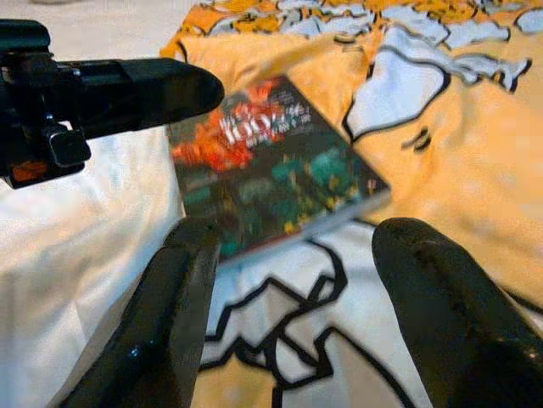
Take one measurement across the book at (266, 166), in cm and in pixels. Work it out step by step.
True size: about 13.7 cm
Endpoints: (183, 205), (338, 134)
Apparent size = sqrt((338 - 183)^2 + (205 - 134)^2) = 170 px
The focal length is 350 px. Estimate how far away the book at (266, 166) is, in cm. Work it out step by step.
Depth = focal length * true size / apparent size = 350 * 13.7 / 170 = 28.2 cm
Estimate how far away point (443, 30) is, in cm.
53.2
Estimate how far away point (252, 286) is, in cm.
21.1
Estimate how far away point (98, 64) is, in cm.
14.7
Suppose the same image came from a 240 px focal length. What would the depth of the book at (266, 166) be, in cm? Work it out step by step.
Depth = focal length * true size / apparent size = 240 * 13.7 / 170 = 19.3 cm
